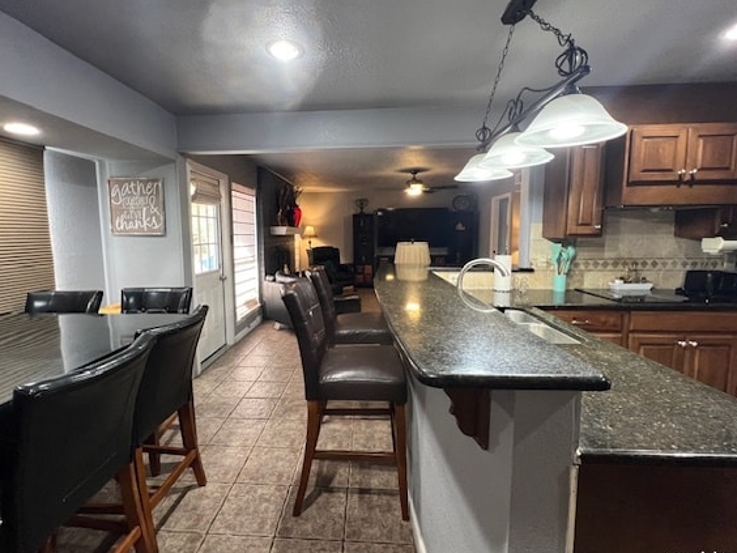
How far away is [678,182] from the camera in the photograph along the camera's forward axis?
2.57 metres

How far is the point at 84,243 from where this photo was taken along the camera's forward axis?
10.0 feet

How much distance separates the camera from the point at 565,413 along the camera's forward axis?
0.72 meters

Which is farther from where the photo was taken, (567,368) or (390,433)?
(390,433)

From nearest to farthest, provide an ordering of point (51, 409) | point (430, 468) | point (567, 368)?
point (567, 368) → point (51, 409) → point (430, 468)

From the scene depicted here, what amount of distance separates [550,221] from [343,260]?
6.25 meters

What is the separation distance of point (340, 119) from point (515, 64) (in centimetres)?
138

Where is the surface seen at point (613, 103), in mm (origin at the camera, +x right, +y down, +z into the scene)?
(1793, -1275, 2637)

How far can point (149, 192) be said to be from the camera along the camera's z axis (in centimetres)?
299

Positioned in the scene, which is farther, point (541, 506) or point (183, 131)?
point (183, 131)

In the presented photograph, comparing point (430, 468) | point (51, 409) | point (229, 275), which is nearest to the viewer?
point (51, 409)

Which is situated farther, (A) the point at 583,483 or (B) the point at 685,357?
(B) the point at 685,357

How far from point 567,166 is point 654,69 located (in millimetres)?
730

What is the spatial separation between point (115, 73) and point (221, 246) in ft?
6.80

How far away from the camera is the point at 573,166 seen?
2666 millimetres

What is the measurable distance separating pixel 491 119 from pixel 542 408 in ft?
9.30

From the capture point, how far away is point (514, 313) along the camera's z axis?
2.34 meters

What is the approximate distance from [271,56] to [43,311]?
93.2 inches

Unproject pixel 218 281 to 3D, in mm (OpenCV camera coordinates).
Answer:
(-1724, 53, 3909)

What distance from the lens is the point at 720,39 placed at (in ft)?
6.54

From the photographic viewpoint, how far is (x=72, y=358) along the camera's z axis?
1337mm

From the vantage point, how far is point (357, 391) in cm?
158

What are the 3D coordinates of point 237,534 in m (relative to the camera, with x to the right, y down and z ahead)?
(-0.62, 1.20, 1.63)
